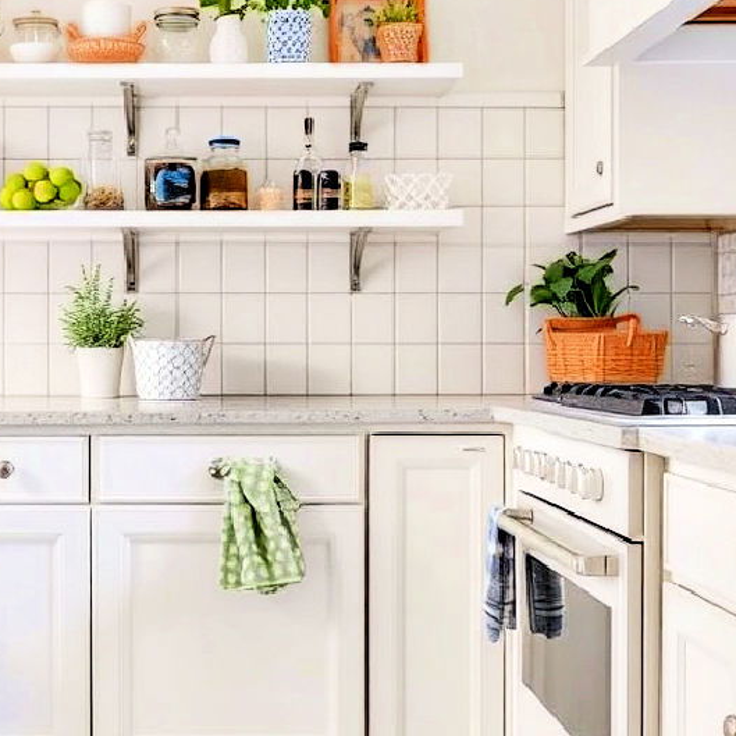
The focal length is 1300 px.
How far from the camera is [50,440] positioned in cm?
271

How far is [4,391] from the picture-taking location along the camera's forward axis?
3274mm

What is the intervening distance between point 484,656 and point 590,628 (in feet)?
2.21

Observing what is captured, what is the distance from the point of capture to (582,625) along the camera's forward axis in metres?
2.25

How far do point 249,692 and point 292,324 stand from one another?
3.29 feet

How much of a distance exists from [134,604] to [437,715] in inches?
27.6

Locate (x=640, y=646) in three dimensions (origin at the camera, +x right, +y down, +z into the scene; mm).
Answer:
(410, 423, 2014)

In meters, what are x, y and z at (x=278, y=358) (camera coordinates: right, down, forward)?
(-0.23, -0.02, 3.35)

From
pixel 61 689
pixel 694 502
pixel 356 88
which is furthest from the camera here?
pixel 356 88

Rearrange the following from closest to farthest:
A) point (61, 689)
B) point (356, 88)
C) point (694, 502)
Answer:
1. point (694, 502)
2. point (61, 689)
3. point (356, 88)

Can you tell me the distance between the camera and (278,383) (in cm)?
335

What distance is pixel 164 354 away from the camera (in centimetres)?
300

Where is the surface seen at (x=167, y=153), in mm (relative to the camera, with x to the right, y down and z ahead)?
(-507, -541, 3270)

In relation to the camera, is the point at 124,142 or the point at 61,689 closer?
the point at 61,689

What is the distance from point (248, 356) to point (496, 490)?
2.70ft

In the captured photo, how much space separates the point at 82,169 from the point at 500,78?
3.59 feet

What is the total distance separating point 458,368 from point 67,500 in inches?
45.2

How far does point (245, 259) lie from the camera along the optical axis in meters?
3.34

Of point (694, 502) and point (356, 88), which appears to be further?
point (356, 88)

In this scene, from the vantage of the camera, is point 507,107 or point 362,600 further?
point 507,107

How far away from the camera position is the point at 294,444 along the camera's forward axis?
9.15 ft

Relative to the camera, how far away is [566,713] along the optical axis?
7.72 ft

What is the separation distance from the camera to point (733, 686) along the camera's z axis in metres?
1.71
